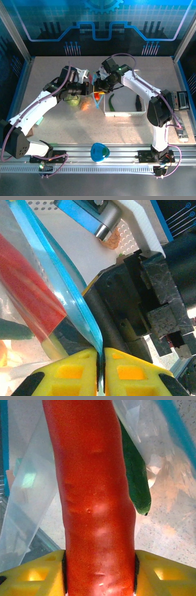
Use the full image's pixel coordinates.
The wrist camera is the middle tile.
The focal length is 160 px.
- Up or down in image to aim the jaws at the zipper seen at (66,277): Up
- the zipper seen at (66,277) camera distance: 3.2 inches
- the zipper seen at (66,277) offset left or right of the gripper: Left by 0.7 inches
